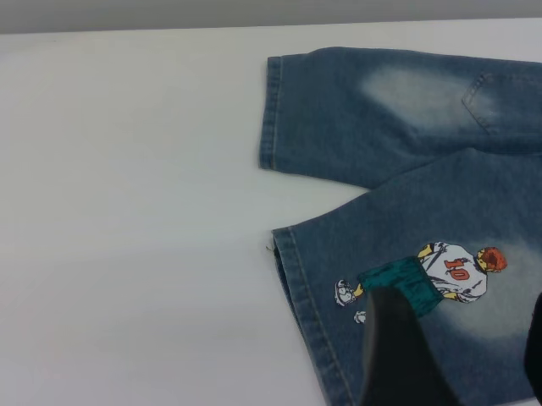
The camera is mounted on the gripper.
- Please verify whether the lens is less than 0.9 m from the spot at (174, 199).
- yes
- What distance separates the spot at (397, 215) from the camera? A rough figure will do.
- 0.51 m
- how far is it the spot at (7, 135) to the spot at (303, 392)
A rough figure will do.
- 0.41 m
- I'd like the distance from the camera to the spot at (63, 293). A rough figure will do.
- 0.45 m
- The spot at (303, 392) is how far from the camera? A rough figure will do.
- 0.41 m
